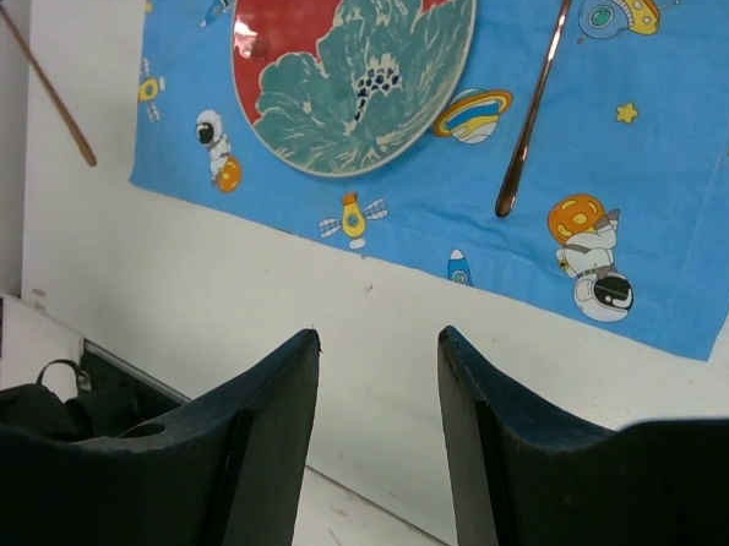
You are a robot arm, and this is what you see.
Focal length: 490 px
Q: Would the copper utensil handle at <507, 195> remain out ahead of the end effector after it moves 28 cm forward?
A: Nope
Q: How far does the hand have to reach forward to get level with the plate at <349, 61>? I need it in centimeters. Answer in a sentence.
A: Measured along the approach axis, the fingertips are short of the plate by 28.3 cm.
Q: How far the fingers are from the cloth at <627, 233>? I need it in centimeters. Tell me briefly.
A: The cloth lies roughly 21.6 cm from the fingertips.
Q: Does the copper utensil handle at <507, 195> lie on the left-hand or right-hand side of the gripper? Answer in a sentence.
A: To line up with the copper utensil handle at <507, 195>, the gripper must shift right.
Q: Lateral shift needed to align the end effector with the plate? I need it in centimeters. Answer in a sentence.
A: The arm's lateral step to align the jaws with the plate is 2.8 cm to the left.
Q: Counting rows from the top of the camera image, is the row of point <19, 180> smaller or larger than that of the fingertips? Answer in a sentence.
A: The row number is smaller for point <19, 180>.
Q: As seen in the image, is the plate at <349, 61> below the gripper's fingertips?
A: Nope.
